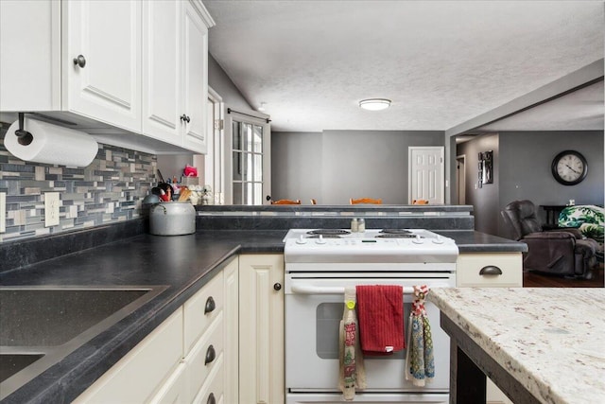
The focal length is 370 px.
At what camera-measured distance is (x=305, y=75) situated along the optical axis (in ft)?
13.3

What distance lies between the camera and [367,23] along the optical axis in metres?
2.79

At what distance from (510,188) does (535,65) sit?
435 cm

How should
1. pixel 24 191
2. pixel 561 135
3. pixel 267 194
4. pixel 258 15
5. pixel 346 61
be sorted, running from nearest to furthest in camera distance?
pixel 24 191 → pixel 258 15 → pixel 346 61 → pixel 267 194 → pixel 561 135

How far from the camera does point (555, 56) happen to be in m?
3.43

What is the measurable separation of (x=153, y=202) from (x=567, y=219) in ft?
22.7

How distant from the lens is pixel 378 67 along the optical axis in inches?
150

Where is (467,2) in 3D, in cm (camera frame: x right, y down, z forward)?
(109, -132, 246)

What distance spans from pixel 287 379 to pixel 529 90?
4.61 metres

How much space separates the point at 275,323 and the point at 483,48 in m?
3.01

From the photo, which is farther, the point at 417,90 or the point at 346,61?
the point at 417,90

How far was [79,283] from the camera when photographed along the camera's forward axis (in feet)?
3.28

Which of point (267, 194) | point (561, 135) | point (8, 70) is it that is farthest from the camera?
point (561, 135)

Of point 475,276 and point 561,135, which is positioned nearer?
point 475,276

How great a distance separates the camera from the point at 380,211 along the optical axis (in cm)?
239

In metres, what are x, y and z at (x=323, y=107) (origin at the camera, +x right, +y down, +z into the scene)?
(0.32, -1.42, 5.59)

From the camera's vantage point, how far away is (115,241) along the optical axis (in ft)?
5.79

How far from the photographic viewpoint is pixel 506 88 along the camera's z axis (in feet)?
14.9

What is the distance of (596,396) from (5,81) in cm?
128

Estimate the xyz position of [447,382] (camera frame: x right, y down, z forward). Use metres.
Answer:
(0.67, 0.83, 1.72)

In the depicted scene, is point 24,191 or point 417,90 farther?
point 417,90

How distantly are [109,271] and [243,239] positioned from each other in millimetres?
822

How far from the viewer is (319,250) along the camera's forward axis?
1.69 meters
